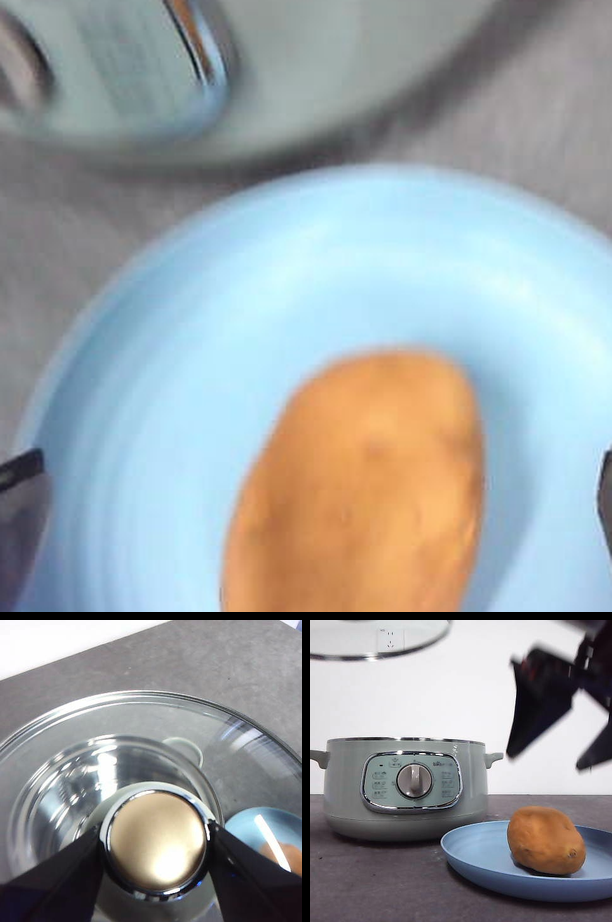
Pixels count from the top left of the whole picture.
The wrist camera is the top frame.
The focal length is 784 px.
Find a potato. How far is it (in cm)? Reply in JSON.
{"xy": [358, 522], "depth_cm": 17.0}
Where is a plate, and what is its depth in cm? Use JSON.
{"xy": [576, 306], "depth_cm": 23.7}
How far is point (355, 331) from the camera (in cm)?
24.9
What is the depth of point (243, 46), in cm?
20.5
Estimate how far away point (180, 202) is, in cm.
27.8
